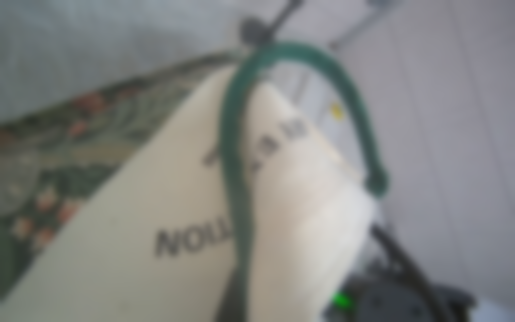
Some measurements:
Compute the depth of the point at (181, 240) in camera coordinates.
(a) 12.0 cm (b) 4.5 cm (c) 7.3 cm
a
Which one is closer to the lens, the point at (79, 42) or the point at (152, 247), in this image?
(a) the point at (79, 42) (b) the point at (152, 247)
b
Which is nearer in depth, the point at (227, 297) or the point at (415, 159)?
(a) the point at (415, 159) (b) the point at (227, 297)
b
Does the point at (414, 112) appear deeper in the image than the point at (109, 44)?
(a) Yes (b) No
a
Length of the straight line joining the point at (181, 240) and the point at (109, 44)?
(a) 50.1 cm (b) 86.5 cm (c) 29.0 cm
c
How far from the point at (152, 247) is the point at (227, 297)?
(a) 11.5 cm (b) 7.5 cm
b
